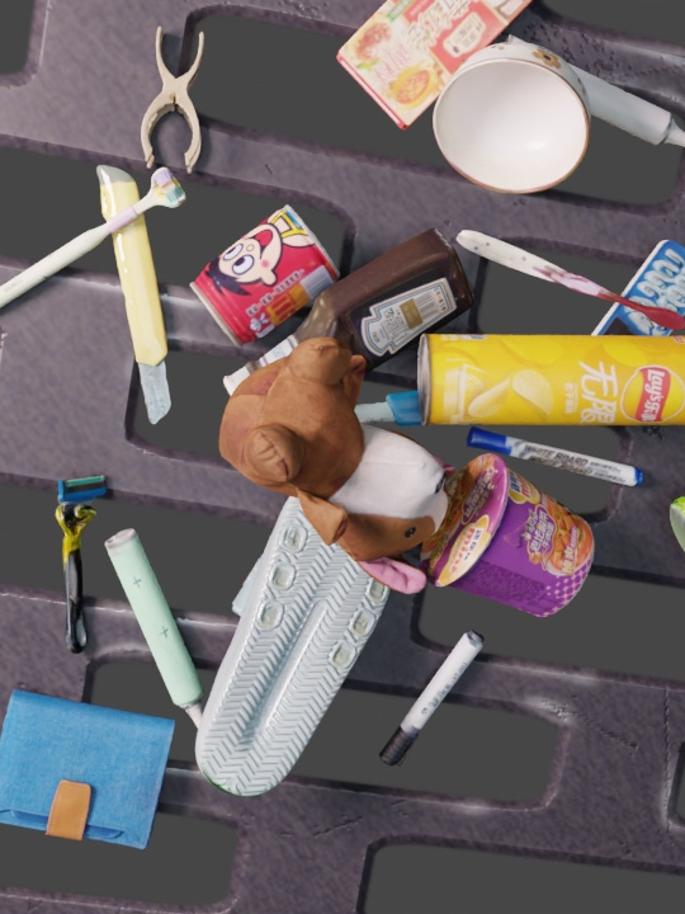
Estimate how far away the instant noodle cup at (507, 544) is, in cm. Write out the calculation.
Edges: (445, 514), (591, 566)
Real size parallel to the image plane ≈ 11.9 cm
Size in the image = √((591 − 445)² + (566 − 514)²) = 155 px
Focal length ≈ 1160 px
Distance = focal length × real size / size in the image = 1160 × 11.9 / 155 = 89.1 cm
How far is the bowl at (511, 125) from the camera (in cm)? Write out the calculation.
Edges: (432, 116), (589, 116)
Real size parallel to the image plane ≈ 11.5 cm
Size in the image = 589 − 432 = 157 px
Distance = focal length × real size / size in the image = 1160 × 11.5 / 157 = 85.0 cm
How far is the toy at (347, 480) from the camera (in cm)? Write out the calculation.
Edges: (222, 413), (425, 580)
Real size parallel to the image plane ≈ 18.7 cm
Size in the image = √((425 − 222)² + (580 − 413)²) = 263 px
Distance = focal length × real size / size in the image = 1160 × 18.7 / 263 = 82.5 cm
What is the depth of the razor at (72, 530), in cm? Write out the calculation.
Edges: (86, 477), (71, 652)
Real size parallel to the image plane ≈ 13.5 cm
Size in the image = √((86 − 71)² + (652 − 477)²) = 176 px
Distance = focal length × real size / size in the image = 1160 × 13.5 / 176 = 89.0 cm
